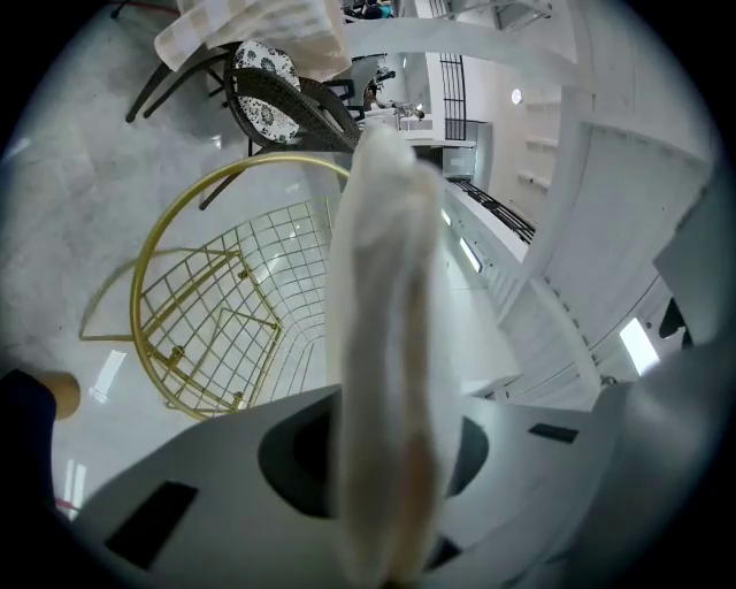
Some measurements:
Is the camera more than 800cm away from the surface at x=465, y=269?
No
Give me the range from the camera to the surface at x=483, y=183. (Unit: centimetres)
533.3cm
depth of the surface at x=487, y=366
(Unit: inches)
86.0in
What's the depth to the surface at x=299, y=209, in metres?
1.220m
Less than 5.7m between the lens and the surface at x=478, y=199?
Yes
